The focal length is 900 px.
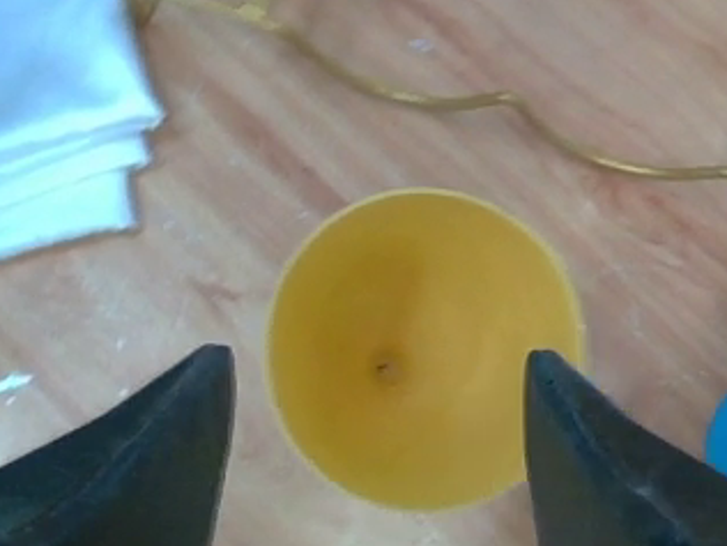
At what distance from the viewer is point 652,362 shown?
399 millimetres

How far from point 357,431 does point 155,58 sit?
0.222m

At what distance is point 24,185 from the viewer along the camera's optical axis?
382 millimetres

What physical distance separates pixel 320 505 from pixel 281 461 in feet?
0.081

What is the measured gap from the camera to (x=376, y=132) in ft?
1.345

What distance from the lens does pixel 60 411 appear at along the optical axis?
382 mm

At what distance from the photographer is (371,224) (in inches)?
9.65

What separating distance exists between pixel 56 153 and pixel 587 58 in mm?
245

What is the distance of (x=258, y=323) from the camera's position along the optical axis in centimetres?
39.3

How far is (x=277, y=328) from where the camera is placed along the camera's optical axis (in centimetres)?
23.2

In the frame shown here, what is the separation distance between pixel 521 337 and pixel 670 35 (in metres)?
0.237

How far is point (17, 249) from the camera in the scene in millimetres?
381

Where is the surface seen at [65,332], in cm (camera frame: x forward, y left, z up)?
(38.7, 12.6, -2.5)

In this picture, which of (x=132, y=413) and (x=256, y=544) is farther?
(x=256, y=544)

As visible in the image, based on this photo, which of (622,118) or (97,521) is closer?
(97,521)

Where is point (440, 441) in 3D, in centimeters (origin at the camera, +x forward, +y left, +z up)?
(26.8, -2.3, -5.0)

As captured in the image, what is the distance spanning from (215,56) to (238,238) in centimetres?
8.6

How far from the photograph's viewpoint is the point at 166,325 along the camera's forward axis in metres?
0.390

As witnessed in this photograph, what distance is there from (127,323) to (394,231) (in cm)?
17.9

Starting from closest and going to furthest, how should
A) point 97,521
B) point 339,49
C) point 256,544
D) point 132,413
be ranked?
point 97,521
point 132,413
point 256,544
point 339,49

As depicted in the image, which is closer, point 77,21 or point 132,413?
point 132,413

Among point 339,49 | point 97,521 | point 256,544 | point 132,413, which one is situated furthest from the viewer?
point 339,49

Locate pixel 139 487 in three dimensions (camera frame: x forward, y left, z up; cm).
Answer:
(10.2, 2.5, -2.4)
